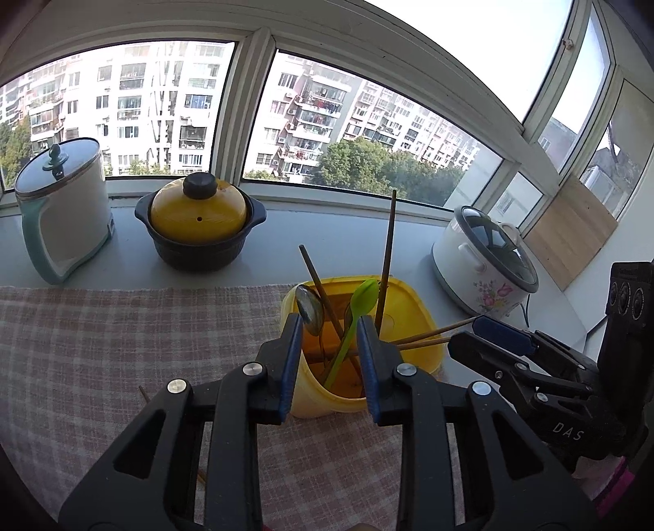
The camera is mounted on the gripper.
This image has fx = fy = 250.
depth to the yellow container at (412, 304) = 25.2 centimetres
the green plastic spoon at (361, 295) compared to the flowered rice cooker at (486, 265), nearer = the green plastic spoon
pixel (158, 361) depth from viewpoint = 22.7 centimetres
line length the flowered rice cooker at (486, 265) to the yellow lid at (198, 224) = 47.6 centimetres
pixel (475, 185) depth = 78.5 centimetres
